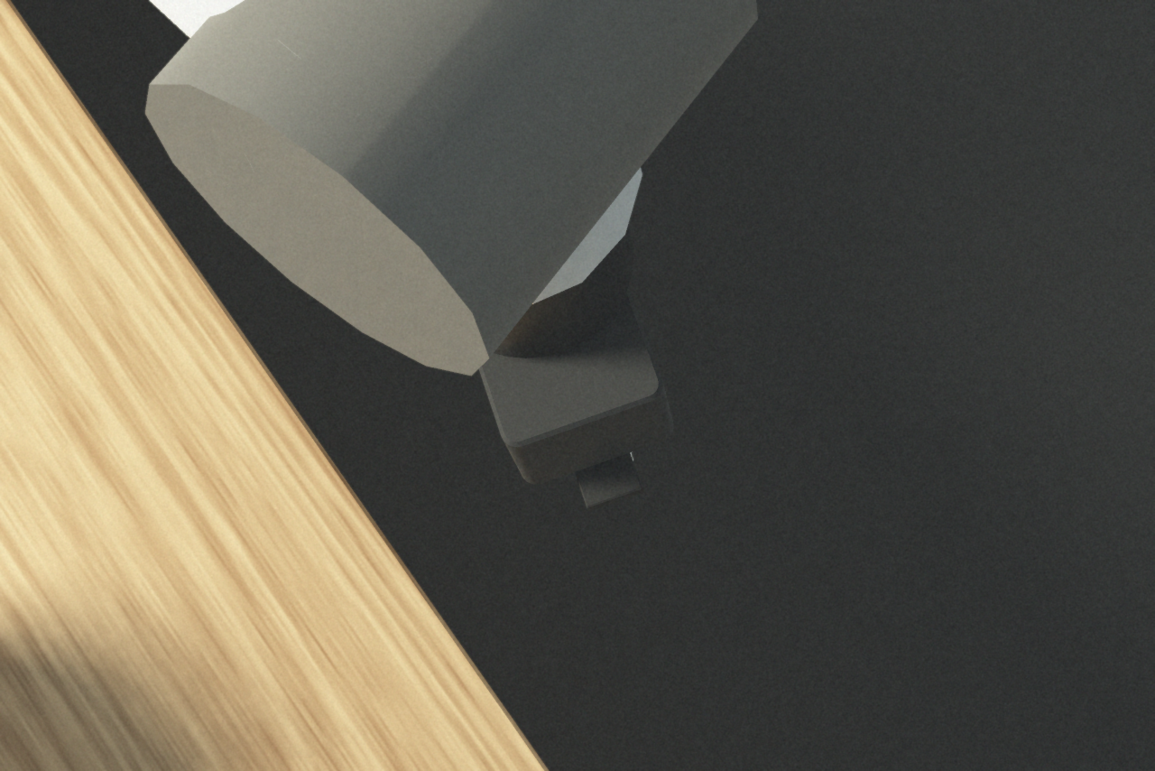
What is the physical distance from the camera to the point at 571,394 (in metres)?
0.665

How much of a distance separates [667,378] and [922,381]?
0.216 meters

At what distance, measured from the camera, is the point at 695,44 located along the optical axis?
0.531 m

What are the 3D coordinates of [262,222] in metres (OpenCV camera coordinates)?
(-0.078, -0.040, 0.552)

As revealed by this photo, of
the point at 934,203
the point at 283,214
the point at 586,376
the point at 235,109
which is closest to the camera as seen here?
the point at 235,109

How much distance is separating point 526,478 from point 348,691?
0.374 metres

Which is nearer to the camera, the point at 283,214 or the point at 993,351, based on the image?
the point at 283,214

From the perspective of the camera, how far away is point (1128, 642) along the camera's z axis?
71.67 inches

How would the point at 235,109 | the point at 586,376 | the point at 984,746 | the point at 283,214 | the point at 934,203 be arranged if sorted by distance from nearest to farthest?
1. the point at 235,109
2. the point at 283,214
3. the point at 586,376
4. the point at 984,746
5. the point at 934,203

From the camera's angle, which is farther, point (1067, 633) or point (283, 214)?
point (1067, 633)

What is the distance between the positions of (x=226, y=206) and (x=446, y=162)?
92 mm

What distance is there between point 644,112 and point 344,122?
79mm

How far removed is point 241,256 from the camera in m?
1.877

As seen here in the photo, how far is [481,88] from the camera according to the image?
0.495 meters

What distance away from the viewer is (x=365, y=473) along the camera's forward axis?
182.6cm

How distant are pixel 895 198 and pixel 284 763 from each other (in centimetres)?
104.2

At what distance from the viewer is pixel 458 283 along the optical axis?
498 mm

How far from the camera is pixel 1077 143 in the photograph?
6.414 feet

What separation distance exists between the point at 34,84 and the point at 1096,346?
105.9 cm

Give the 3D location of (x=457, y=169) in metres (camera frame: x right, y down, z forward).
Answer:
(-0.027, -0.048, 0.492)

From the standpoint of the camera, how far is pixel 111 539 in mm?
1060

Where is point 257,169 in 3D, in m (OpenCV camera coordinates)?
(-0.074, -0.050, 0.517)
